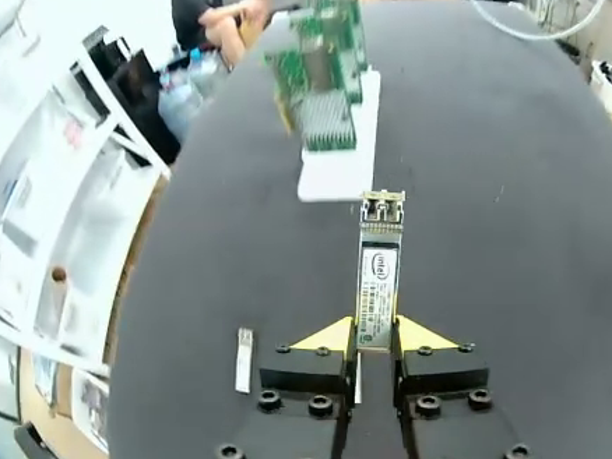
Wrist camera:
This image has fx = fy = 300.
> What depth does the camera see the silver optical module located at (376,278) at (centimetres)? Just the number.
10.7
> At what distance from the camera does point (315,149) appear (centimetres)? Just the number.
29.0
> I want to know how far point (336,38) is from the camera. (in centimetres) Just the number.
25.0
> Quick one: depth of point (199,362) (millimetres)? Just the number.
262
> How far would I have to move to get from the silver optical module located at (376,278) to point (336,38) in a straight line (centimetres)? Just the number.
25.3
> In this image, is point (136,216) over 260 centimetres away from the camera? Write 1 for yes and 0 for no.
0
